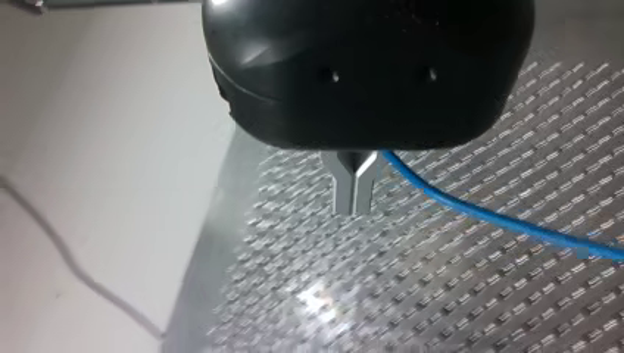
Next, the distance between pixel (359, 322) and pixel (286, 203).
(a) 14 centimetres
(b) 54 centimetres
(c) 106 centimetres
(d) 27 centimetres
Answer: (a) 14 centimetres
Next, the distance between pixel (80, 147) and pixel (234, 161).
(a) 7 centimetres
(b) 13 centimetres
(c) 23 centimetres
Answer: (c) 23 centimetres
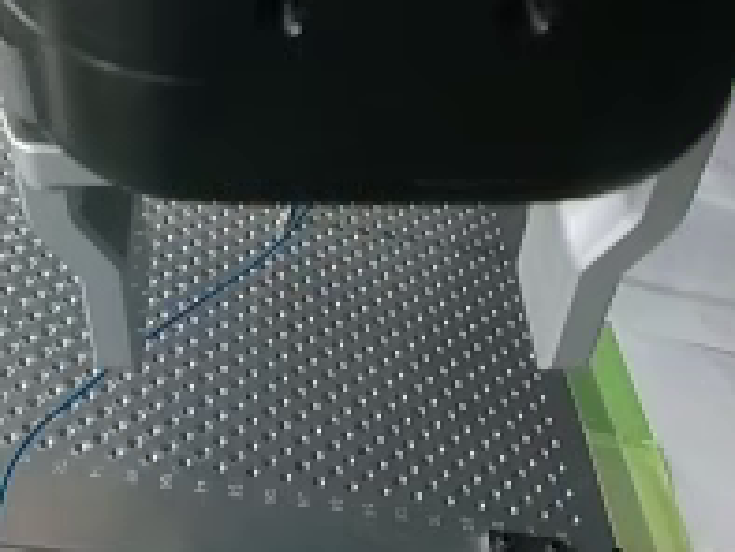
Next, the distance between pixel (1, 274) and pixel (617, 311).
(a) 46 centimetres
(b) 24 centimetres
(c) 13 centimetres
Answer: (a) 46 centimetres
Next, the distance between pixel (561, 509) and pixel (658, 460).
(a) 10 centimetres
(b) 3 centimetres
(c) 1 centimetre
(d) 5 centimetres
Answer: (a) 10 centimetres
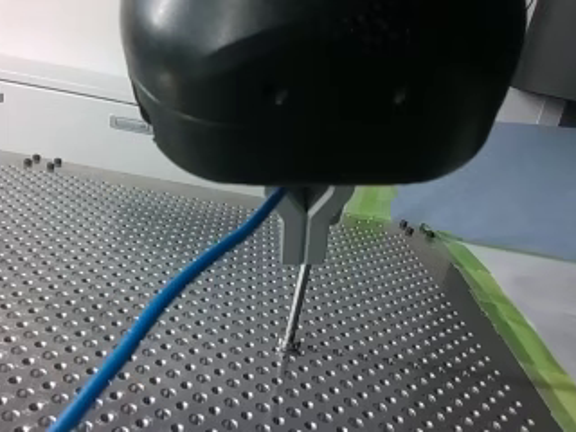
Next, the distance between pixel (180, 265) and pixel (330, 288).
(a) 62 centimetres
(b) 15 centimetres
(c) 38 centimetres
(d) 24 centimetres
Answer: (b) 15 centimetres
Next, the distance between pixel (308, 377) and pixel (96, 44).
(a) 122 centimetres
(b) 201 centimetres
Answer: (a) 122 centimetres
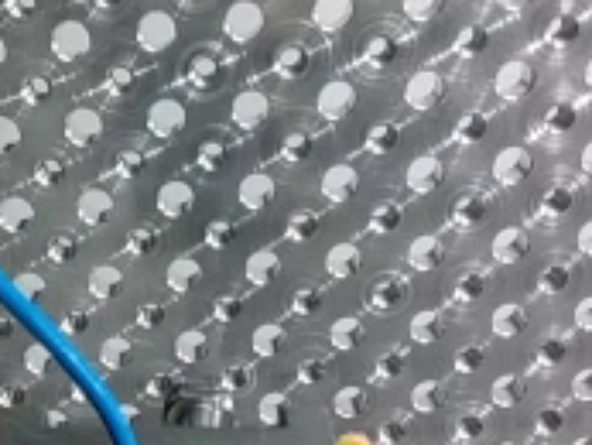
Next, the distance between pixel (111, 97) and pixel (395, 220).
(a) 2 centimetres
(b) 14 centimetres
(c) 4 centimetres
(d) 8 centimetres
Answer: (d) 8 centimetres
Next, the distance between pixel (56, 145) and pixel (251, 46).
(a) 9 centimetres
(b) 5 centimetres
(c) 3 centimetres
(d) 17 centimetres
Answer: (b) 5 centimetres
